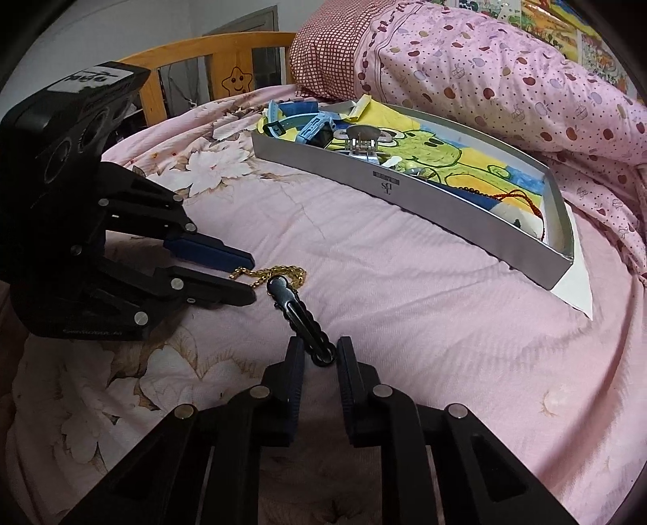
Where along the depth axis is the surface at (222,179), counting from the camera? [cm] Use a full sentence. Along the camera's viewing axis, the surface at (222,179) is 23.3 cm out.
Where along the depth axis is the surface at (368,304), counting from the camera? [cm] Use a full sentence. Along the camera's viewing axis, the surface at (368,304) is 13.2 cm out.
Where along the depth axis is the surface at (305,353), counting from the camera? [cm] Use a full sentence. Along the camera's viewing axis, the surface at (305,353) is 11.6 cm out.
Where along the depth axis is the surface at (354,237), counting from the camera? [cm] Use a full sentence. Along the camera's viewing axis, the surface at (354,237) is 16.7 cm out.
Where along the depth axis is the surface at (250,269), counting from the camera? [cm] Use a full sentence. Along the camera's viewing axis, the surface at (250,269) is 15.4 cm out.
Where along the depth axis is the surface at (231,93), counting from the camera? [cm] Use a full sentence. Along the camera's viewing axis, the surface at (231,93) is 46.1 cm out.
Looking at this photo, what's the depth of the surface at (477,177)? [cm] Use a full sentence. The range from the camera to the surface at (477,177) is 23.1 cm.
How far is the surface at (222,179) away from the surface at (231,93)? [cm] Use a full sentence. The actual distance between the surface at (222,179) and the surface at (231,93) is close to 44.3 cm.
